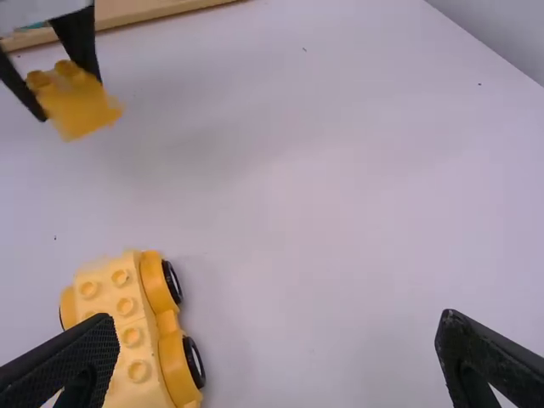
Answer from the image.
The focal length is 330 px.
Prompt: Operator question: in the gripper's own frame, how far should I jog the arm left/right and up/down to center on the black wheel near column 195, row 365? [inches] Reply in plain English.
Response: The alignment correction needed for the black wheel near column 195, row 365 in gripper coordinates is 1.5 inches to the left and 2.7 inches down.

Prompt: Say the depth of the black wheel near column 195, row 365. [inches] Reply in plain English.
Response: The black wheel near column 195, row 365 lies at roughly 6.5 inches from the camera.

